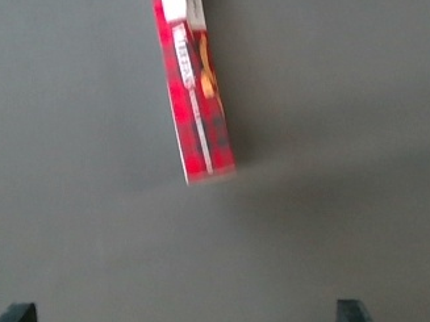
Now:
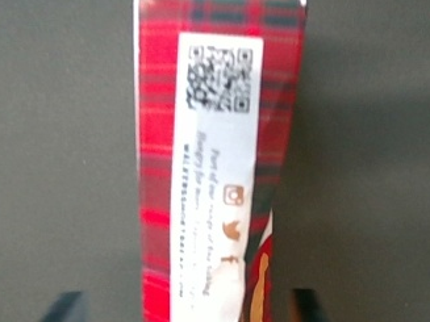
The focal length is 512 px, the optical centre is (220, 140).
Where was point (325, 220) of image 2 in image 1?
[230, 19]
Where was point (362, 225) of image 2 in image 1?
[248, 18]
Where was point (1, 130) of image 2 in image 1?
[72, 5]
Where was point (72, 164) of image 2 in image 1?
[109, 15]
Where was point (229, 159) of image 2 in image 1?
out of view
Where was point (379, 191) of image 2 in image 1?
[252, 0]
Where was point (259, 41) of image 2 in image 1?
out of view
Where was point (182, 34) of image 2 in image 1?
out of view
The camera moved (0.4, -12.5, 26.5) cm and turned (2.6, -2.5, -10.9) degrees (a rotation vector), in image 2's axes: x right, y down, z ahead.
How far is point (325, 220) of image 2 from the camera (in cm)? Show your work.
In image 1: (230, 19)
Lens distortion: small
Corrected for the turn = (230, 19) rotated by (-2.6, 2.5, 10.9) degrees = (272, 49)
Parallax in y = 49 - 220 = -171 px
Pixels from centre = 49 - 140 = -91 px
Depth = (focal length · move down - pixels from centre · move ahead) / parallax = (512 · (-12.5) - (-91) · 26.5) / (-171) = (-6400 - (-2411.5)) / (-171) = -3988.5 / (-171) = 23.3 cm
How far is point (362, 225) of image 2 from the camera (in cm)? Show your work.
In image 1: (248, 18)
Lens distortion: small
Corrected for the turn = (248, 18) rotated by (-2.6, 2.5, 10.9) degrees = (290, 51)
Parallax in y = 51 - 225 = -174 px
Pixels from centre = 51 - 140 = -89 px
Depth = (focal length · move down - pixels from centre · move ahead) / parallax = (512 · (-12.5) - (-89) · 26.5) / (-174) = (-6400 - (-2358.5)) / (-174) = -4041.5 / (-174) = 23.2 cm
